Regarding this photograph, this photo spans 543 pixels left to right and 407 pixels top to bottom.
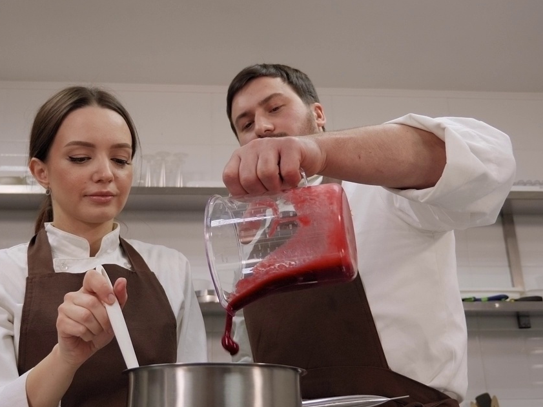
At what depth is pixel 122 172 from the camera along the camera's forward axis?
4.09 ft

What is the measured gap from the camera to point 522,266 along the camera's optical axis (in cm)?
299

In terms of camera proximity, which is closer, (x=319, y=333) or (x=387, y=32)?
(x=319, y=333)

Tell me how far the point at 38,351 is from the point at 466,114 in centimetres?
272

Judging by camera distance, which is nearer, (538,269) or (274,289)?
(274,289)

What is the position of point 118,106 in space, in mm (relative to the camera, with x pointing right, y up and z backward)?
(-346, 220, -1366)

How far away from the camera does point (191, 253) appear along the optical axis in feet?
9.23

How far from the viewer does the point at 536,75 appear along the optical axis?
10.5 feet

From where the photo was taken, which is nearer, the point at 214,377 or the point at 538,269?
the point at 214,377

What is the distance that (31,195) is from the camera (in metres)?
2.54

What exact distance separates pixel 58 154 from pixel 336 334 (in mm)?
662

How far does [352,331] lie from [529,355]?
2.03 m

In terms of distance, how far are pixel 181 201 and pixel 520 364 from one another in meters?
1.69

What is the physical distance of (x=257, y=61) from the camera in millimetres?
2931

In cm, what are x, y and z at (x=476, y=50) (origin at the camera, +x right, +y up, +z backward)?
(96, 72, -293)

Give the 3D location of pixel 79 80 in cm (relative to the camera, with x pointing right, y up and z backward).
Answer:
(-97, 62, -304)

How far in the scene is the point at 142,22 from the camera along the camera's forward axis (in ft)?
8.52

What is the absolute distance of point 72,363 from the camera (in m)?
0.87

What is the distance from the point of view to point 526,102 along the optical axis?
3.36 meters

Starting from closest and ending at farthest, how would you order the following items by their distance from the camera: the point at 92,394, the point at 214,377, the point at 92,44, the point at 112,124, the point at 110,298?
1. the point at 214,377
2. the point at 110,298
3. the point at 92,394
4. the point at 112,124
5. the point at 92,44

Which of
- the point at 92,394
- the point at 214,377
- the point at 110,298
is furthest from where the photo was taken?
the point at 92,394

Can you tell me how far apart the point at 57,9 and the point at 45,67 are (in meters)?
0.49

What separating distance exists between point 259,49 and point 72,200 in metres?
1.81
